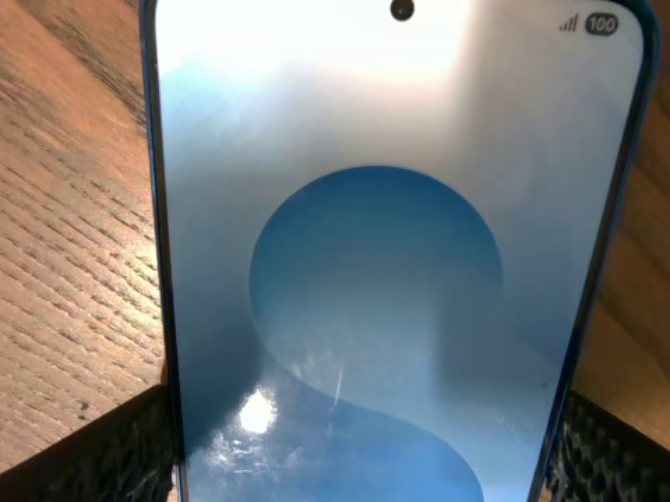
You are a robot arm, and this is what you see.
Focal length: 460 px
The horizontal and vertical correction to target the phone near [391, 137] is 0.2 inches to the right and 2.2 inches up.
